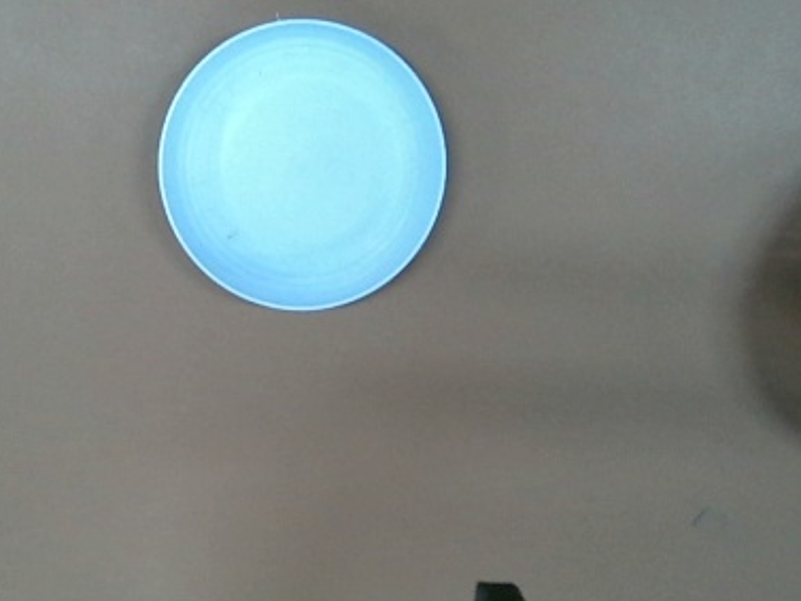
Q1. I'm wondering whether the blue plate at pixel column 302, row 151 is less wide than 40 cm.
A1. Yes

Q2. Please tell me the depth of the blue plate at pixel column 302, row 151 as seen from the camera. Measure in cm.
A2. 58.8 cm

